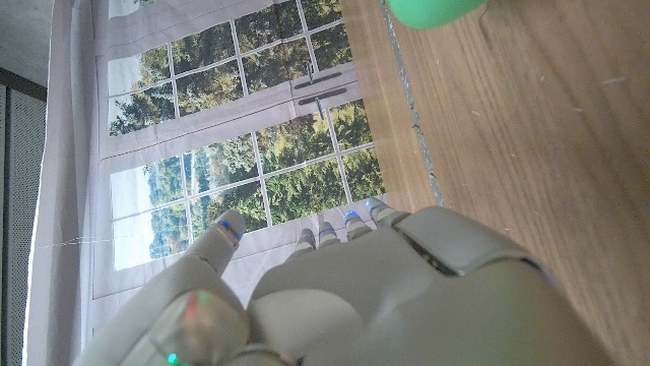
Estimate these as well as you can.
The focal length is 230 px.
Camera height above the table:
11.8 centimetres.
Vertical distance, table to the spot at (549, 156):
0.0 centimetres.
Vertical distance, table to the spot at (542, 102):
0.0 centimetres.
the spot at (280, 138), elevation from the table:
22.0 centimetres.
